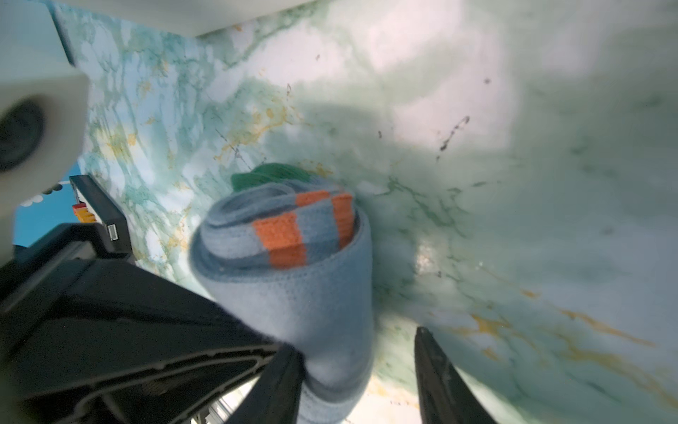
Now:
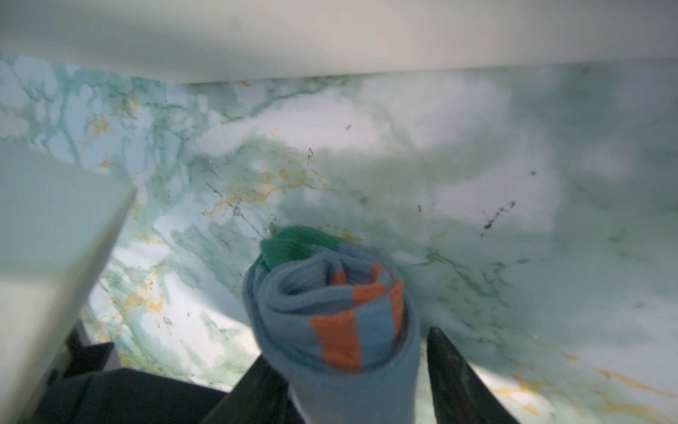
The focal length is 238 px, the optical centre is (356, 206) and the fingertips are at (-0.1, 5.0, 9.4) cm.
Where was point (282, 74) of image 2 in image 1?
[263, 10]
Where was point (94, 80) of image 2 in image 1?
[139, 47]
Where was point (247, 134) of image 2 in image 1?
[241, 78]
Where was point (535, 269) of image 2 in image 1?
[492, 193]
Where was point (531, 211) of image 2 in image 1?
[487, 125]
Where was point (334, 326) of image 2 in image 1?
[275, 226]
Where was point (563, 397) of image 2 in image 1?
[523, 340]
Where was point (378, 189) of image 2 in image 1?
[344, 118]
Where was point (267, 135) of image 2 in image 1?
[256, 76]
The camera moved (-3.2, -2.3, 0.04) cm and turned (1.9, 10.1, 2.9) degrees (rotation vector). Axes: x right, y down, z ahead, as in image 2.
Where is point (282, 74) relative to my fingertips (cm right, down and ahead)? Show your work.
Same point in image 1: (263, 10)
Lens distortion: small
Corrected for the turn = (263, 10) rotated by (-1.9, -10.1, -2.9) degrees = (203, 12)
Disparity in x = 203 − 282 = -79 px
Pixels from centre = 203 − 356 = -153 px
Depth = (focal length × move right − pixels from centre × move ahead) / disparity = (238 × (-3.2) − (-153) × 0.04) / (-79) = (-761.6 − (-6.12)) / (-79) = -755.48 / (-79) = 9.6 cm
Right of the camera ≈ -3.0 cm
Down from the camera ≈ -5.0 cm
Offset = (right, down, depth) − fingertips = (-3.0, -5.0, 9.6) − (-0.1, 5.0, 9.4) = (-2.9, -10.0, 0.2) cm
Is that point where the fingertips would close? no
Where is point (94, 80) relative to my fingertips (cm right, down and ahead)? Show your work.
Same point in image 1: (139, 47)
Lens distortion: small
Corrected for the turn = (139, 47) rotated by (-1.9, -10.1, -2.9) degrees = (43, 40)
Disparity in x = 43 − 94 = -51 px
Pixels from centre = 43 − 356 = -313 px
Depth = (focal length × move right − pixels from centre × move ahead) / disparity = (238 × (-3.2) − (-313) × 0.04) / (-51) = (-761.6 − (-12.52)) / (-51) = -749.08 / (-51) = 14.7 cm
Right of the camera ≈ -16.4 cm
Down from the camera ≈ -7.3 cm
Offset = (right, down, depth) − fingertips = (-16.4, -7.3, 14.7) − (-0.1, 5.0, 9.4) = (-16.3, -12.3, 5.3) cm
Is that point where the fingertips would close? no
